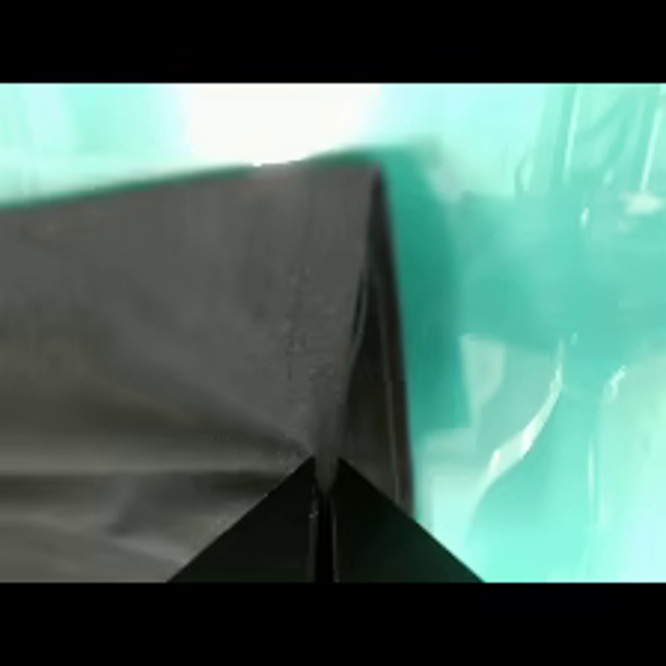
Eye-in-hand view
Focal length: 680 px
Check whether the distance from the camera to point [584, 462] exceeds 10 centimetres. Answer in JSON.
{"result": true}
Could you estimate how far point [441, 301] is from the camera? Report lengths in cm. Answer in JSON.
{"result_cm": 19.4}
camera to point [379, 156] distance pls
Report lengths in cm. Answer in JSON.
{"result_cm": 18.2}
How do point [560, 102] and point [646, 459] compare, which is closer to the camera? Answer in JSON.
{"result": "point [560, 102]"}
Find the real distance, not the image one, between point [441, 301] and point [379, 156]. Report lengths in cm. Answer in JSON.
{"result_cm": 4.4}
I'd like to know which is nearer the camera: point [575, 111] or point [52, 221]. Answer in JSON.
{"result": "point [575, 111]"}
